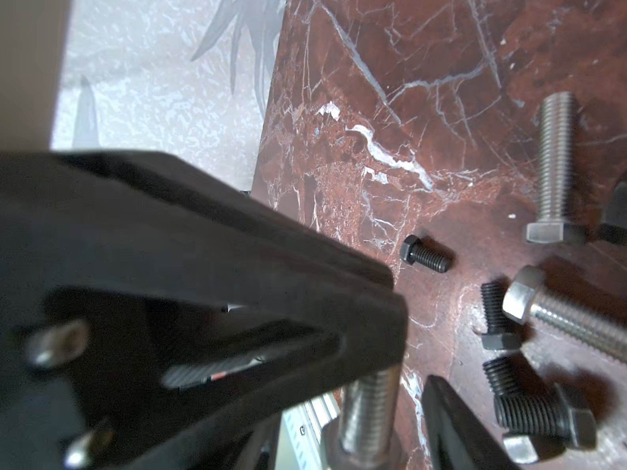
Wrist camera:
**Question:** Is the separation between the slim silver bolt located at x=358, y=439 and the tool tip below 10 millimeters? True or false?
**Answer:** false

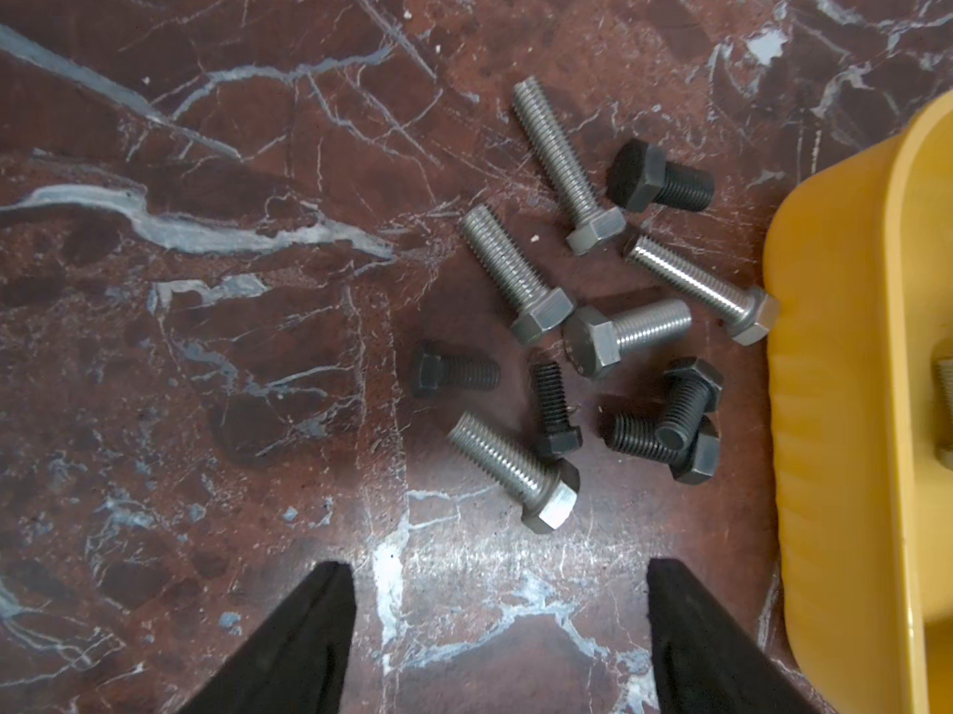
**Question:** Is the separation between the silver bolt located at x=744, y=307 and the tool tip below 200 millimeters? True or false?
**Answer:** true

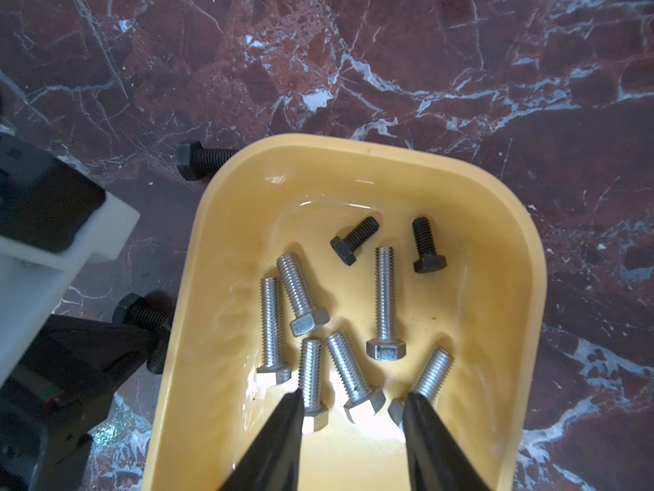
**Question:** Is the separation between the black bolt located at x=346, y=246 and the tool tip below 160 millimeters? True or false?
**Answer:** true

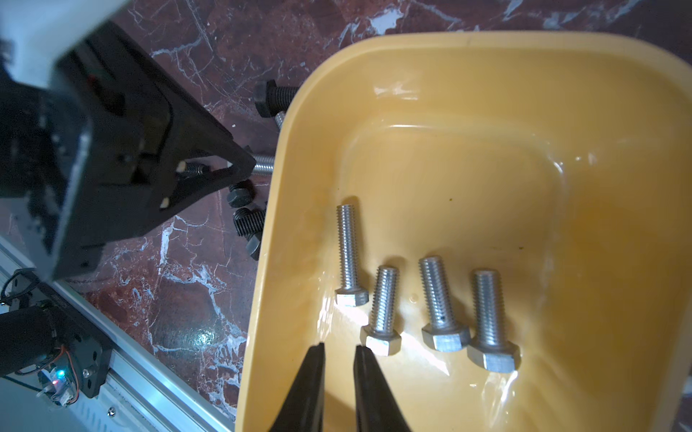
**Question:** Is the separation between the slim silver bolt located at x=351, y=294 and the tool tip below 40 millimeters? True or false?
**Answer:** false

